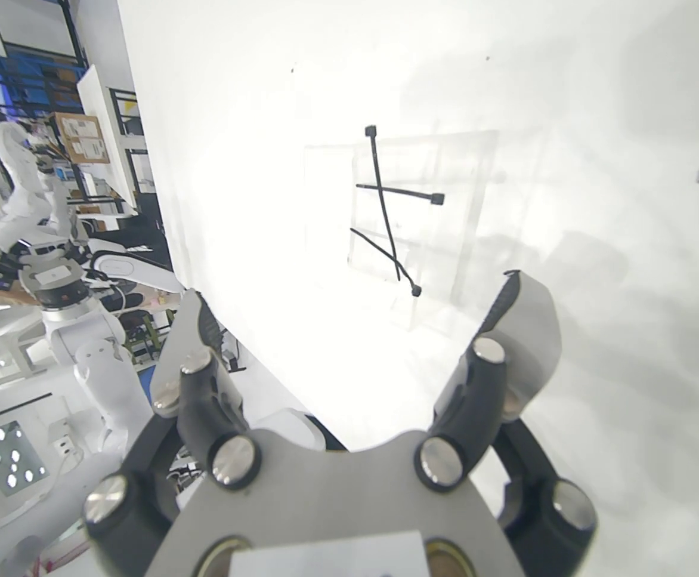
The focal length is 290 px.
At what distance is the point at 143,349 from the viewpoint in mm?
3472

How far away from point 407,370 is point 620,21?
20.2 cm

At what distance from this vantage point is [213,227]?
416mm

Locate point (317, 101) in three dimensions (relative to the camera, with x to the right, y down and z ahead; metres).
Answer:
(-0.023, -0.143, 0.196)

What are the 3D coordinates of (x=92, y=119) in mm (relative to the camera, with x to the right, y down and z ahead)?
(-1311, -867, 1302)

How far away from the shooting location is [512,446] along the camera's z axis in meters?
0.083

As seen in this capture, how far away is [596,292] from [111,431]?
2.890 ft

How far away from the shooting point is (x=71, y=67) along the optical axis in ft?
10.477

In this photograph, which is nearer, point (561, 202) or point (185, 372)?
point (185, 372)

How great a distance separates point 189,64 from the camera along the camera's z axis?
0.325 m

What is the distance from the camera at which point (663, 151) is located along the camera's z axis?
0.094 meters

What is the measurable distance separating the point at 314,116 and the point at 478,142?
131mm

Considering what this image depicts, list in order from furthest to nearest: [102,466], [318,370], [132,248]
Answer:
[132,248] > [102,466] > [318,370]

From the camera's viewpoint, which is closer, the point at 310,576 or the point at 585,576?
the point at 310,576

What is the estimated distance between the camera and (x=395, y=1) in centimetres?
13.8

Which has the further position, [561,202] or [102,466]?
[102,466]

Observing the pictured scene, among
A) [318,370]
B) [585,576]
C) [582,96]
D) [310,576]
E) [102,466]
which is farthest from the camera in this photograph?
[102,466]

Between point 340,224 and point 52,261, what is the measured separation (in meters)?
0.521

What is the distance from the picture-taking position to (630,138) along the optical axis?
3.86 inches

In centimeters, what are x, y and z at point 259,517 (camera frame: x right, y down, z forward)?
(-1.7, 4.4, 5.3)

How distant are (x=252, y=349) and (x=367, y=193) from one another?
33.3 centimetres

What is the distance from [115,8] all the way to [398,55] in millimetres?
3851

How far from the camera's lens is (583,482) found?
0.143 meters
